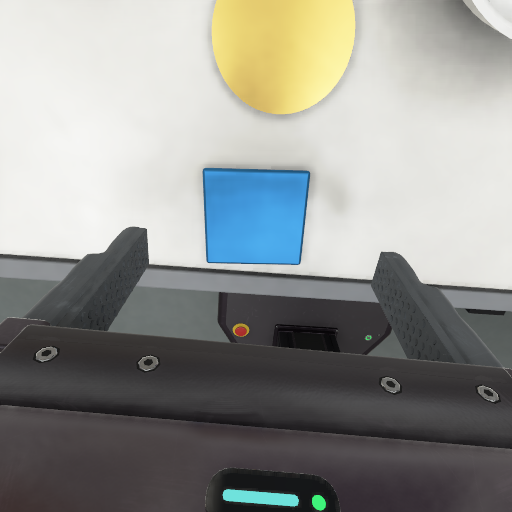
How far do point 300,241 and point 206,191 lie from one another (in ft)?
0.208

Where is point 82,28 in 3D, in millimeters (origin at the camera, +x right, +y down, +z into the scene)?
(-80, -105, 156)

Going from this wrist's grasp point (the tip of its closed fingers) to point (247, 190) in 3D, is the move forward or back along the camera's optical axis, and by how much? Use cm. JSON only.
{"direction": "forward", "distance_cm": 2.5}

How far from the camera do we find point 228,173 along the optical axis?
7.26 inches

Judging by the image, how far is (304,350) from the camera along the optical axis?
7.7 centimetres

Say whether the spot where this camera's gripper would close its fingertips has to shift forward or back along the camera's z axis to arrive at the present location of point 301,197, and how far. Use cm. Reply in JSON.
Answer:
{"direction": "forward", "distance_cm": 2.8}

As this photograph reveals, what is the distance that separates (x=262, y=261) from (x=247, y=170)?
2.27 inches

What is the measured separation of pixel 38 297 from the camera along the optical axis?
3.967ft

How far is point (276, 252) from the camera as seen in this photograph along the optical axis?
208 mm

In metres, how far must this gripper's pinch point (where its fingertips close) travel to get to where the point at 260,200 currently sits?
0.043

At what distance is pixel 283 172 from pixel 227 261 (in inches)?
2.55

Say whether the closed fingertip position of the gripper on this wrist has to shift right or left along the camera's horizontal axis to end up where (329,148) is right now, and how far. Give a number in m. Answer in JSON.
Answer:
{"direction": "right", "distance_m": 0.037}

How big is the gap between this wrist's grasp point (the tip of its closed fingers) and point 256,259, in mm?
46

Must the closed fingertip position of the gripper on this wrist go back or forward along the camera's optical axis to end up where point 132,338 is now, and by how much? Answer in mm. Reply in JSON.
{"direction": "back", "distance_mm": 89}

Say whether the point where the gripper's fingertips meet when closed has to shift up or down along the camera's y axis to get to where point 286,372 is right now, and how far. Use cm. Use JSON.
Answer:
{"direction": "down", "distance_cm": 2.4}

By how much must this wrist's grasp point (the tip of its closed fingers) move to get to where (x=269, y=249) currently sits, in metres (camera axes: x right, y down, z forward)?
(0.005, -0.005, 0.043)

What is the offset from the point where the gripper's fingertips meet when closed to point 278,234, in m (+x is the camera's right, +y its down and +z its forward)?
(0.010, -0.014, 0.038)

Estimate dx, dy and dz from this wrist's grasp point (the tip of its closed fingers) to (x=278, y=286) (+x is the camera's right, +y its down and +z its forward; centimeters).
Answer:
(1.1, 1.9, 5.6)

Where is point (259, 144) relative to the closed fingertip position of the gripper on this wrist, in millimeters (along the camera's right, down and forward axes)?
(-1, -61, 17)

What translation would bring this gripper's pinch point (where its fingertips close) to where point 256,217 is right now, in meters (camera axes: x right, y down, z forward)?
(-0.003, -0.023, 0.033)
